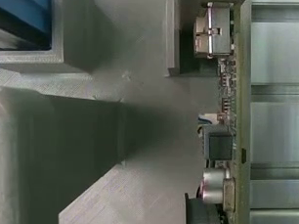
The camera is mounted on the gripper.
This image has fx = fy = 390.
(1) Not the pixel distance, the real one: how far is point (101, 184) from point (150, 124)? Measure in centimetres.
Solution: 3.8 cm
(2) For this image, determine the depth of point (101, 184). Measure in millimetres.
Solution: 192 mm
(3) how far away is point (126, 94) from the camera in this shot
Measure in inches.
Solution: 7.5 in
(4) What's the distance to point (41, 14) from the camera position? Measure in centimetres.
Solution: 14.8 cm
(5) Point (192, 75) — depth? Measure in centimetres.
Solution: 18.4 cm
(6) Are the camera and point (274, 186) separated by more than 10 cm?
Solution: Yes
